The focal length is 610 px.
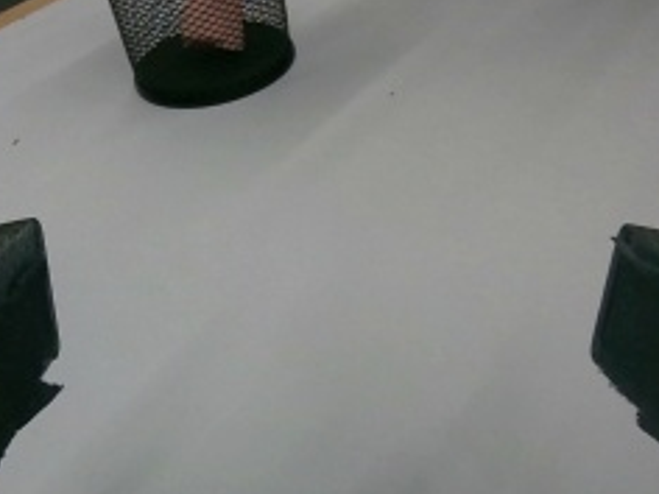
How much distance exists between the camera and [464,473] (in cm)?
14.2

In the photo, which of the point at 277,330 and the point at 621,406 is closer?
the point at 621,406

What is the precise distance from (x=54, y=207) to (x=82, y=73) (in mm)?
125

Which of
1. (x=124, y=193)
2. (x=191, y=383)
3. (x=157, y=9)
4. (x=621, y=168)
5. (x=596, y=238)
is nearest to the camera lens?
(x=191, y=383)

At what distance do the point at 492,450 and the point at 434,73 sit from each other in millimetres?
187

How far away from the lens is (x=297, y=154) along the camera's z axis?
24.7 cm

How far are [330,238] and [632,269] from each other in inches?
5.17

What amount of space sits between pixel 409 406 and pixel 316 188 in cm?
10.0

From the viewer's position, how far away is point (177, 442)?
0.154 meters

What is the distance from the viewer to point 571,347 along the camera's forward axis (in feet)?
0.544

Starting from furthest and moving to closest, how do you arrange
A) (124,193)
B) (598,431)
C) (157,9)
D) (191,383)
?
(157,9) → (124,193) → (191,383) → (598,431)

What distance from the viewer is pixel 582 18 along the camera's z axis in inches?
12.08

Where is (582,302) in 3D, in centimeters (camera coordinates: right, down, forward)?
(7.1, 1.6, 17.7)

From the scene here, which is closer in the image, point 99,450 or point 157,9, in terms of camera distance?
point 99,450

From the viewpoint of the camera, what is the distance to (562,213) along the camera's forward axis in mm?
205

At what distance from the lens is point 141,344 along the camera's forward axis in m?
0.180

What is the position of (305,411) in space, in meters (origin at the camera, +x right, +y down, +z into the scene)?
(-0.006, 0.043, 0.158)

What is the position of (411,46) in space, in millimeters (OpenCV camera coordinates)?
(40, -98, 306)

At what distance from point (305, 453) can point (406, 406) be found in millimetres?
29

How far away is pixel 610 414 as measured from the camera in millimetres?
150

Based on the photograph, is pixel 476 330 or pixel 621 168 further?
pixel 621 168

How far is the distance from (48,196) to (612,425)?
0.716ft

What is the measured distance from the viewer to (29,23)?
0.403 metres
